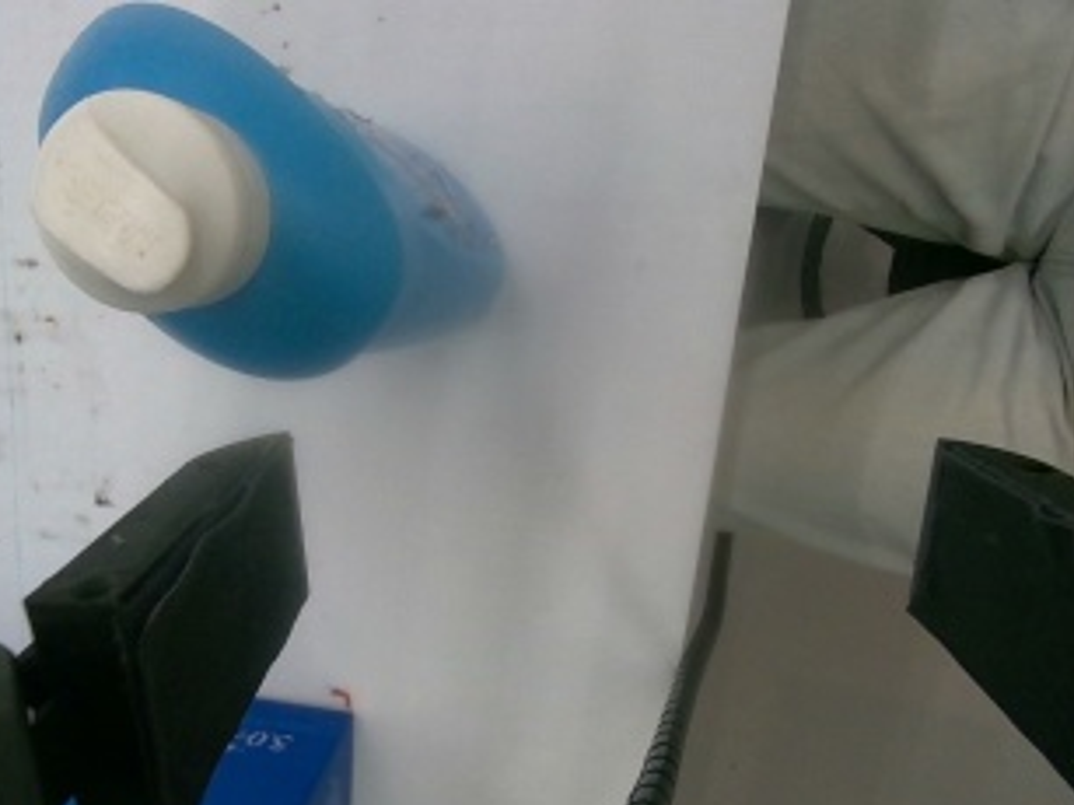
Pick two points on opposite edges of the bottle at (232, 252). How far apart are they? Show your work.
Actual size ≈ 5.2 cm
Edges: (178, 340), (325, 101)
Size in the image = √((325 - 178)² + (340 - 101)²) = 281 px
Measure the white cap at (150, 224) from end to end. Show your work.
Actual size ≈ 3.2 cm
Edges: (150, 92), (150, 313)
Size in the image = 313 - 92 = 221 px
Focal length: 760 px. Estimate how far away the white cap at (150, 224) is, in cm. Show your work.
Distance from the camera = focal length × actual size / size in the image = 760 × 3.2 / 221 = 11.0 cm
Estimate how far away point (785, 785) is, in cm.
97.8
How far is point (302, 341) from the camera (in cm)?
13.7
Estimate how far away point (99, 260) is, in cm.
10.6
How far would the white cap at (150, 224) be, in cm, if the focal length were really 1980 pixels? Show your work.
Distance from the camera = focal length × actual size / size in the image = 1980 × 3.2 / 221 = 28.7 cm
